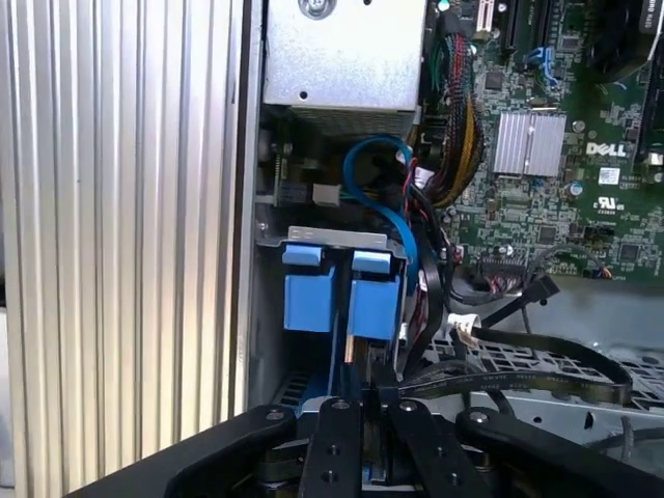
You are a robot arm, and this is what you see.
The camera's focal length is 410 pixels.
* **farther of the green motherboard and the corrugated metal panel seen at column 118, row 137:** the corrugated metal panel
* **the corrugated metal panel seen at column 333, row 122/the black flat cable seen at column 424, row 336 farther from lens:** the black flat cable
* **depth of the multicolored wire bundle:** 22.1 cm
